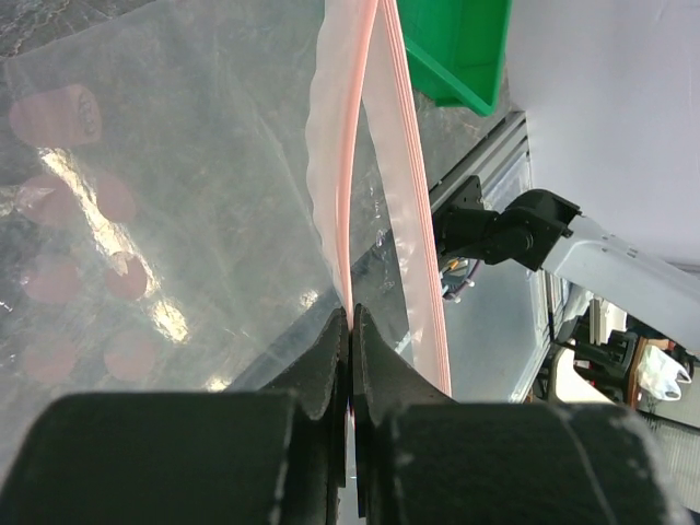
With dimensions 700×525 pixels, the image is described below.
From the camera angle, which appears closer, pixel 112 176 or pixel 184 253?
pixel 112 176

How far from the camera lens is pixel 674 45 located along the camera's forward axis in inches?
21.26

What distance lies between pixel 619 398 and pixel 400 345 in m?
3.240

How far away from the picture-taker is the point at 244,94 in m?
0.314

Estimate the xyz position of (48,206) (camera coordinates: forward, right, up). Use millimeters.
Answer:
(232, -168, 32)

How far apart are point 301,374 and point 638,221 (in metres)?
0.807

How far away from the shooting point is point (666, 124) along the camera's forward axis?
603mm

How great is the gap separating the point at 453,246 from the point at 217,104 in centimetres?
33.1

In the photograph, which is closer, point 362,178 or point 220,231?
point 220,231

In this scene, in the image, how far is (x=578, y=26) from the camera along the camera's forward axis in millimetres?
587

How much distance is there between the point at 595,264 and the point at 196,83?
0.399 meters

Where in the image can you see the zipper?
[348, 163]

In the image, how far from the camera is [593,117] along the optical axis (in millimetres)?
656

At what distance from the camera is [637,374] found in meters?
2.828

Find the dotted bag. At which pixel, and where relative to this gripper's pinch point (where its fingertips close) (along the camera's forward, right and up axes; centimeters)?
(164,163), offset (12.8, -12.3, 8.4)

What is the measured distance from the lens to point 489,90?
1.593ft

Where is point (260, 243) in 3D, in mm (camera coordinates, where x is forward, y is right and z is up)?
(344, -76, 17)

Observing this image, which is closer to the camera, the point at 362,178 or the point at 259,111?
the point at 259,111

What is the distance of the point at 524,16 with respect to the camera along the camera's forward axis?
618mm
